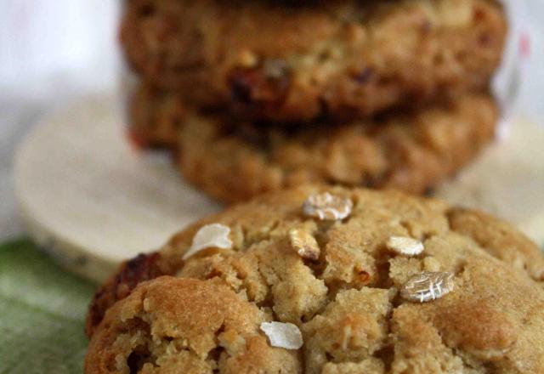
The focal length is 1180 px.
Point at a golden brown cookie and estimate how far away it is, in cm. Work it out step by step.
Position in the image: (335, 150)
Edges: (179, 162), (493, 134)
Size in the image = √((493 − 179)² + (162 − 134)²) = 315 px
Actual size ≈ 6.2 cm
Distance = focal length × actual size / size in the image = 1180 × 6.2 / 315 = 23.2 cm
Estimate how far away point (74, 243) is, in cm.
21.7
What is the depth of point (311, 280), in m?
0.15
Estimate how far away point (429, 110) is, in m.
0.24
